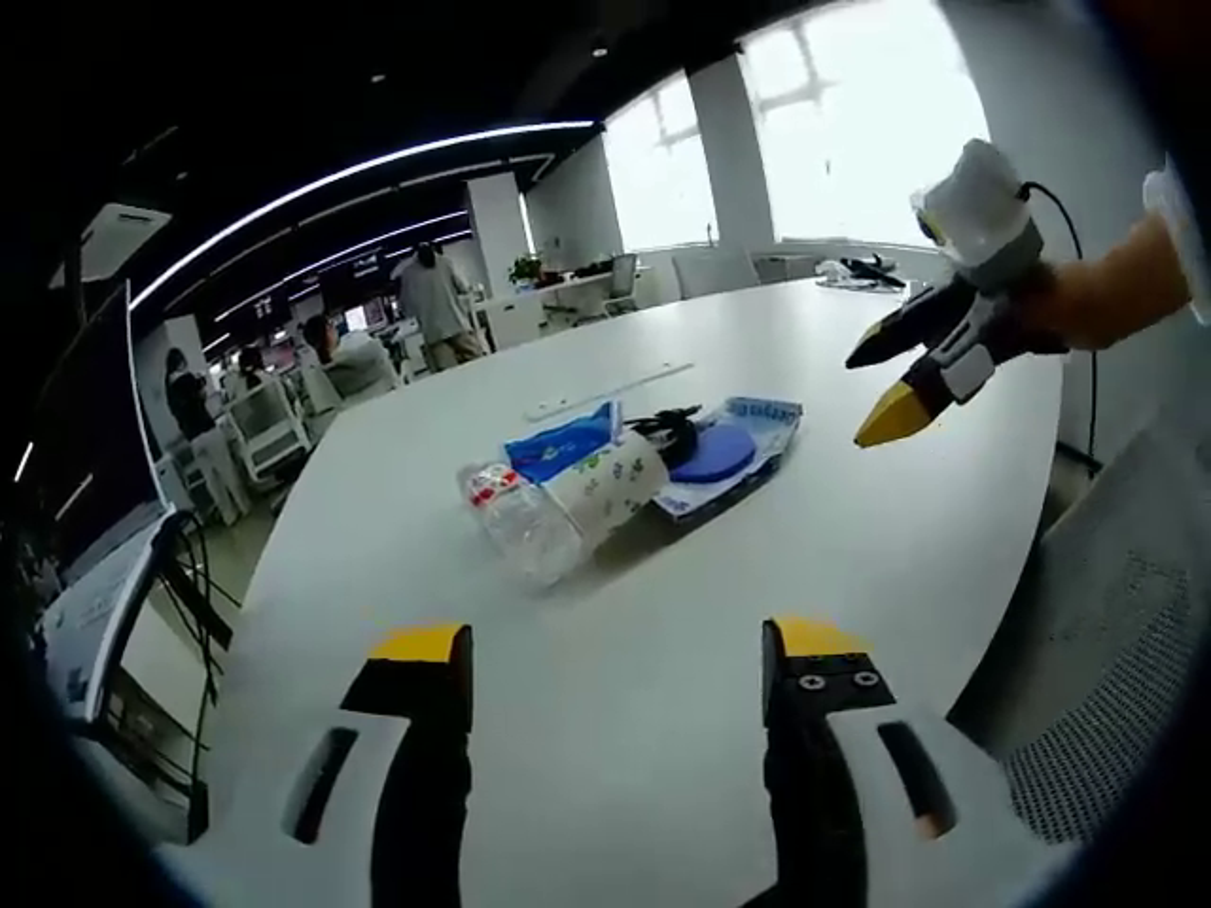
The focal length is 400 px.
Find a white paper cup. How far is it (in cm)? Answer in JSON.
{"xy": [619, 477], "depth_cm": 28.0}
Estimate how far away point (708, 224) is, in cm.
321.7
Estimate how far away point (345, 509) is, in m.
0.444
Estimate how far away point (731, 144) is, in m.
2.461
